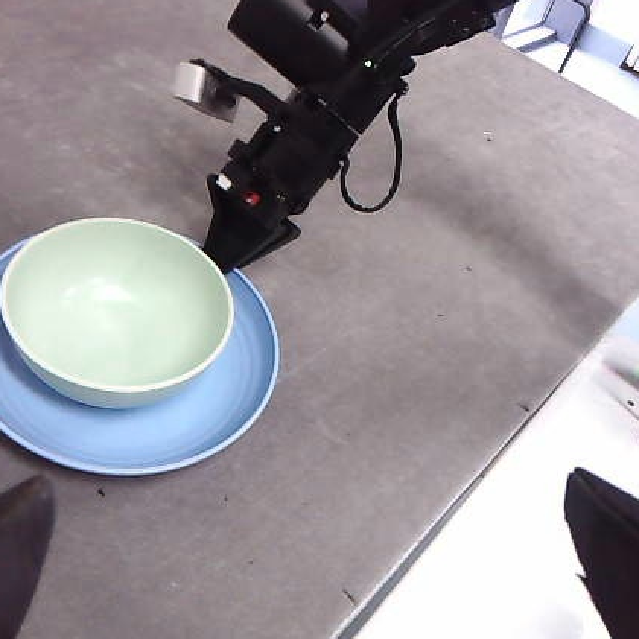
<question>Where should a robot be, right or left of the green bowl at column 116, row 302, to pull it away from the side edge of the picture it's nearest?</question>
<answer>right</answer>
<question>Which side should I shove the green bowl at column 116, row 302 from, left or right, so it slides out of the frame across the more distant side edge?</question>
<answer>left</answer>
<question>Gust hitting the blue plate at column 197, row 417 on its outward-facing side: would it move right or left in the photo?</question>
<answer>right</answer>
